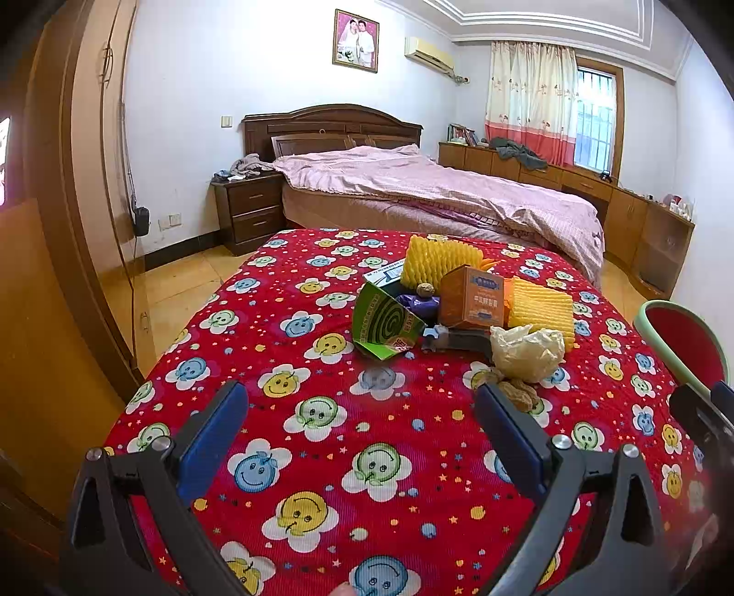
true distance the spot at pixel 305,200 to the spot at pixel 551,359: 1.66 m
estimated depth of the spot at pixel 370,538: 0.11 m
the spot at pixel 343,151 camera distance: 2.09 m
Euclidean distance the spot at pixel 216,488 to the spot at pixel 417,136: 3.47 m
the spot at pixel 417,136 depth value: 2.84 m
farther object (the spot at pixel 436,106 | the spot at pixel 216,488): the spot at pixel 436,106
